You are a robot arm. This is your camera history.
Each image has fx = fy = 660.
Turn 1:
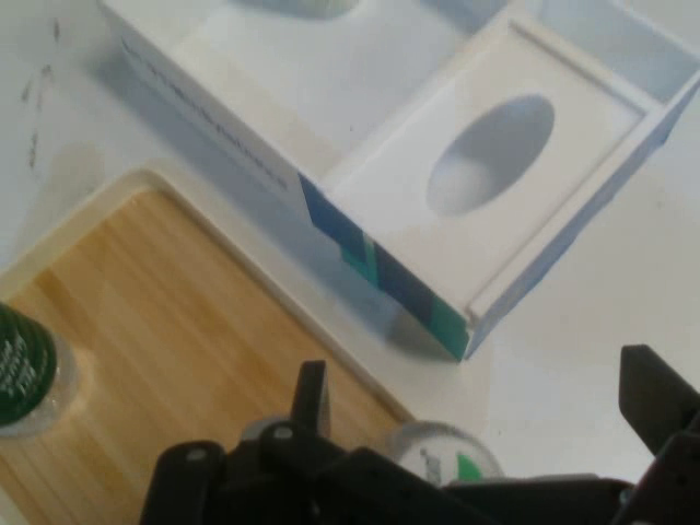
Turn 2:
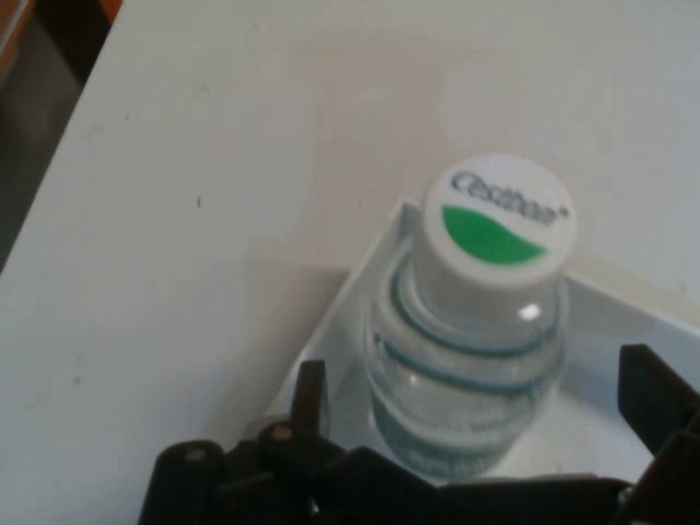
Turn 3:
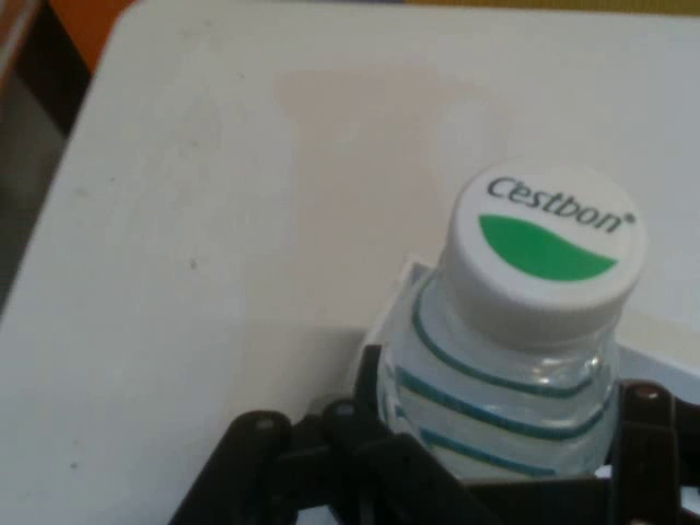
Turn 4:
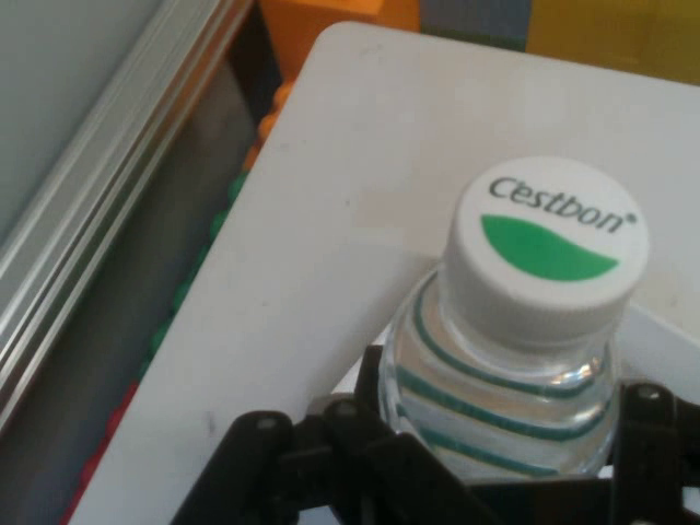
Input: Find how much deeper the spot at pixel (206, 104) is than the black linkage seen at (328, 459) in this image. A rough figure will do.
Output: 75 centimeters
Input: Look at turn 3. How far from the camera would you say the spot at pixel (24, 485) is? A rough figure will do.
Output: 29 centimeters
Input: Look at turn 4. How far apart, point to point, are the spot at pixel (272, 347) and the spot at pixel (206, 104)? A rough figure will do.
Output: 49 centimeters
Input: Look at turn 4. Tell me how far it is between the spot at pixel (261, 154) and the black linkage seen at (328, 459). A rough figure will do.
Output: 46 centimeters
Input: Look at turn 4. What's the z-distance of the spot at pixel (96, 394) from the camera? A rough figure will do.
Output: 71 centimeters
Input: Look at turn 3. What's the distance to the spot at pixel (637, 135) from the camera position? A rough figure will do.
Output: 36 centimeters
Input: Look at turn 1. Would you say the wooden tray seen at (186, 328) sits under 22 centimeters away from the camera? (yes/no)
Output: no
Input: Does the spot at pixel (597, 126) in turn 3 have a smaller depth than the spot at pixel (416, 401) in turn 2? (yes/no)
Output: no
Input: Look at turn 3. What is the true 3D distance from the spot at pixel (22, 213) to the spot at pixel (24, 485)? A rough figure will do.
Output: 47 centimeters
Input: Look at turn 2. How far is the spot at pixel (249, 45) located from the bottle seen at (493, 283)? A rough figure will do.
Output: 31 centimeters
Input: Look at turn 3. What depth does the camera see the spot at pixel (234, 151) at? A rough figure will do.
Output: 38 centimeters
